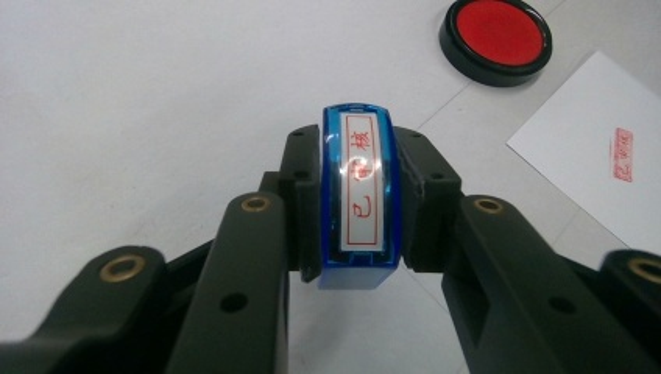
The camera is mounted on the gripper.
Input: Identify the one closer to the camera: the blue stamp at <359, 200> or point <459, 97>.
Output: The blue stamp at <359, 200>
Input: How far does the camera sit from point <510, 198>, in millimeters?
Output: 177mm
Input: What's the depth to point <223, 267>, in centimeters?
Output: 6.0cm
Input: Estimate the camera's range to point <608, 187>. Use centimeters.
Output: 18.5cm
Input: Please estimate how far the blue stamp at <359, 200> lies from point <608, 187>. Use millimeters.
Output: 170mm
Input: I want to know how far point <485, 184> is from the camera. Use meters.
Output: 0.179m
